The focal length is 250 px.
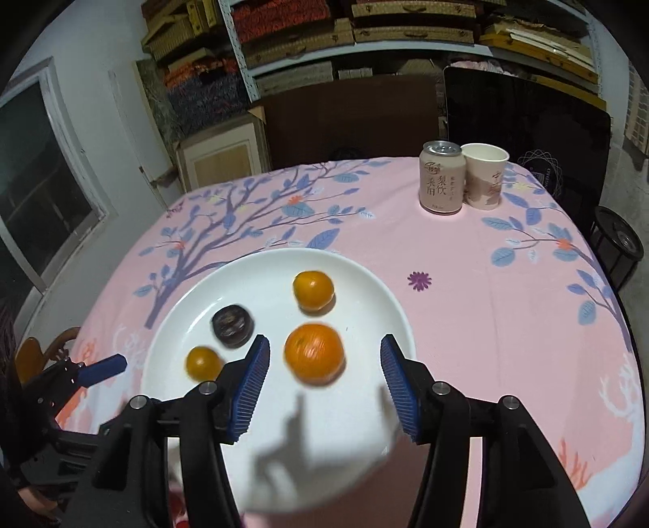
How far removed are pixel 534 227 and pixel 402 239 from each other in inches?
7.89

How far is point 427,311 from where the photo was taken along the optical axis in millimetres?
224

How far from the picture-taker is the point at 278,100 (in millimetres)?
976

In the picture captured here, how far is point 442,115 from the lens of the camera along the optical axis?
2.812 ft

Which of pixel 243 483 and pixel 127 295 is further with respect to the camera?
pixel 127 295

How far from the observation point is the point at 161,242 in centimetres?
43.5

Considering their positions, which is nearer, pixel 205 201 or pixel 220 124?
pixel 205 201

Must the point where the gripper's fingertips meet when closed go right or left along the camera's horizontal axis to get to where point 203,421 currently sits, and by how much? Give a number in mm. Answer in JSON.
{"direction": "left", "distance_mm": 37}

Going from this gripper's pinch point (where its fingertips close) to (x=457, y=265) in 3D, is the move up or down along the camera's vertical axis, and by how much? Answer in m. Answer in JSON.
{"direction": "up", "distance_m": 0.049}

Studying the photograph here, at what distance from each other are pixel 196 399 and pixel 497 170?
369 mm

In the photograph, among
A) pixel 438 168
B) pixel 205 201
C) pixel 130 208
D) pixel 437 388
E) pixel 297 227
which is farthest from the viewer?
pixel 130 208

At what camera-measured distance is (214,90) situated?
1021 millimetres

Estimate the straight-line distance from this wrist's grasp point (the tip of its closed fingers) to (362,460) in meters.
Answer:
0.09

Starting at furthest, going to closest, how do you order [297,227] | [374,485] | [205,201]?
[205,201], [297,227], [374,485]

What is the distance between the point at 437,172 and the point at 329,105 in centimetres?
95.8

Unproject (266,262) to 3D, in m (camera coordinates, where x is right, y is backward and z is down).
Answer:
(-0.068, -0.275, -0.016)

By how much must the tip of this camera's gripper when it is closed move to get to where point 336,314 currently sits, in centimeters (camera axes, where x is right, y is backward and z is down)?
(0.8, -10.6, -0.1)

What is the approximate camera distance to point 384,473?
0.447 feet

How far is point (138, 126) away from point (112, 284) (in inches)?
49.08

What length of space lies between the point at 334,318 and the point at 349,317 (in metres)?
0.01

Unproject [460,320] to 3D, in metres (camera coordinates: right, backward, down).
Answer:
(0.125, -0.208, 0.041)

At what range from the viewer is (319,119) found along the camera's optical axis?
101.4 centimetres

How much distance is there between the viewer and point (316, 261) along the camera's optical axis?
259 millimetres

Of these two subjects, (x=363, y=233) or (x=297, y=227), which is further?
(x=297, y=227)

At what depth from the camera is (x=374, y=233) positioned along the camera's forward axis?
1.033 ft

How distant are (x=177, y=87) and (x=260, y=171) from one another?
2.878ft

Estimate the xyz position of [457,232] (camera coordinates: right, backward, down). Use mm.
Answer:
(168, -287, -56)
